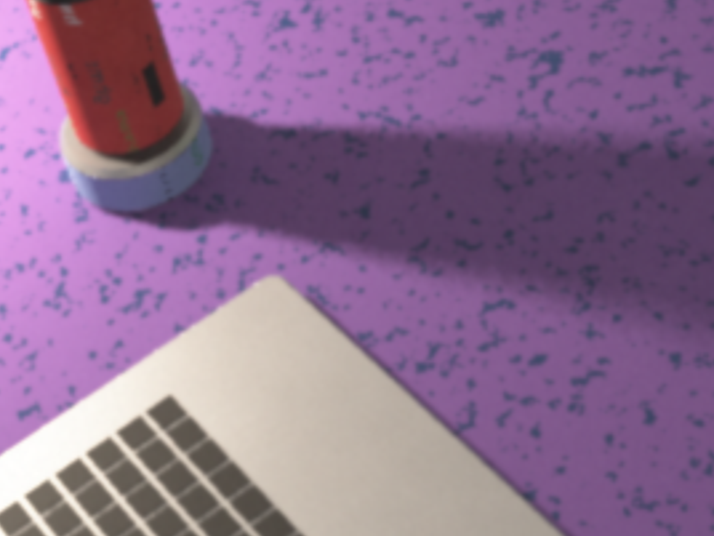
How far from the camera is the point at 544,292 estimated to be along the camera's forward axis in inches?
41.29

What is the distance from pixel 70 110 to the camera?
3.619ft

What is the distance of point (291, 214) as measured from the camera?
43.89 inches

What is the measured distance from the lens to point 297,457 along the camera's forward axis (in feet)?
3.243

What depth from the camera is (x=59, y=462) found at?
1009mm

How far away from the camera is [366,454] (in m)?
0.983
